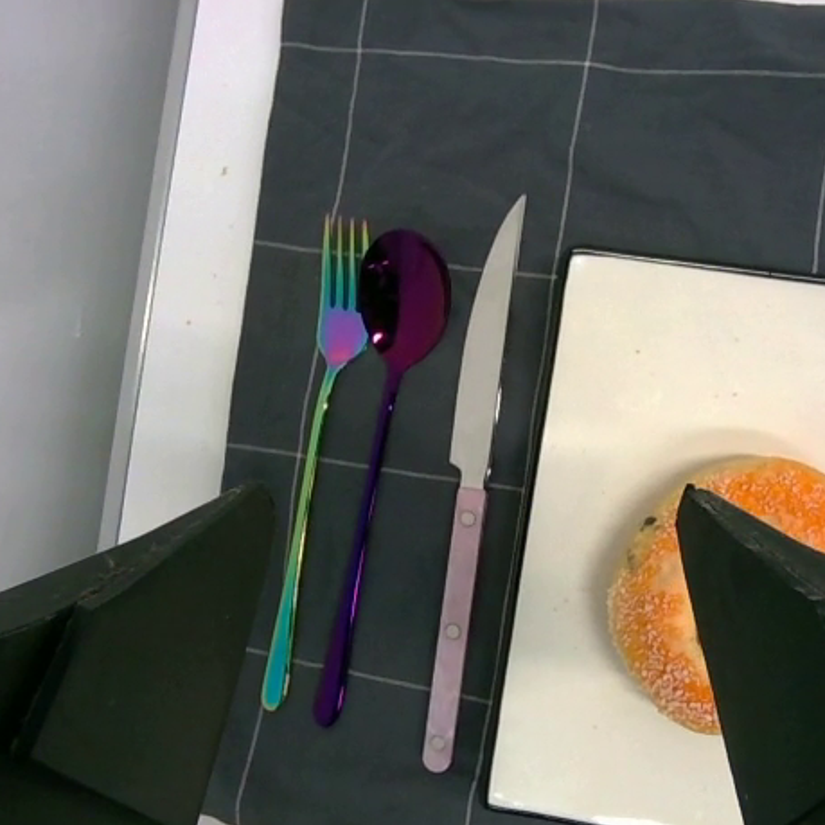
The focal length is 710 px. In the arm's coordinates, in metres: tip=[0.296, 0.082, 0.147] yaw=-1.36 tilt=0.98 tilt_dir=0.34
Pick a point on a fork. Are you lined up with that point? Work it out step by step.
Fork: pixel (340, 324)
Where the gripper would land, going straight down: (549, 492)
Error right in the image: about -0.089 m
Error up in the image: about 0.072 m
Image right, in the arm's axes = (cos(yaw), sin(yaw)) = (cos(-1.36), sin(-1.36)) = (0.209, -0.978)
Image up, in the arm's axes = (-sin(yaw), cos(yaw)) = (0.978, 0.209)
Move = error right * image right + error up * image up = -0.089 * (0.209, -0.978) + 0.072 * (0.978, 0.209) = (0.052, 0.102) m
Target = tip + move = (0.296, 0.082) + (0.052, 0.102) = (0.348, 0.184) m
Distance to move = sqrt(0.052^2 + 0.102^2) = 0.114 m
Lined up (within 0.02 m)? 0.114 >= 0.02, so no
